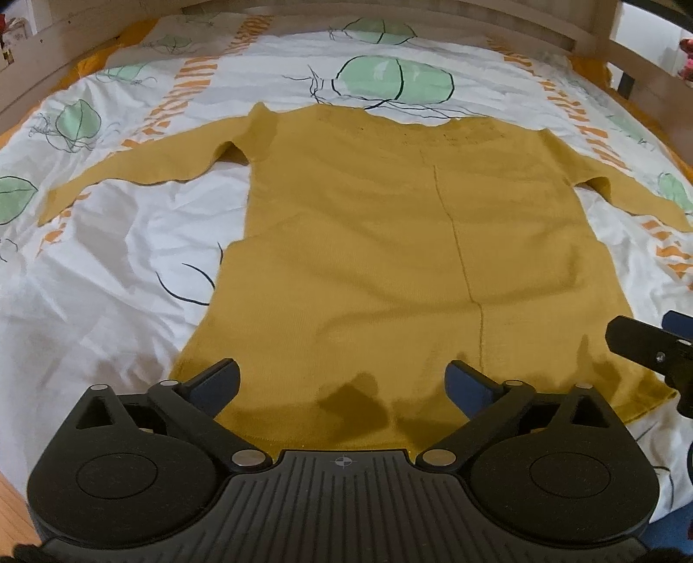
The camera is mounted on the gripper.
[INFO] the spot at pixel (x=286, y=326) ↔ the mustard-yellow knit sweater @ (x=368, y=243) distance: 10.3 centimeters
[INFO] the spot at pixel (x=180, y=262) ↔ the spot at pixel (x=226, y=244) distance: 4.9 centimeters
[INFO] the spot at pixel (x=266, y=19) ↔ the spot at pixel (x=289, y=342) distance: 121.4 centimeters
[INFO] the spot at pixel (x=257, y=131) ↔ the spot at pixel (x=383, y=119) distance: 18.5 centimeters
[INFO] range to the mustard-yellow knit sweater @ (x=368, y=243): 27.7 centimeters
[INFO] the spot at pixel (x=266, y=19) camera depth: 84.0 centimeters
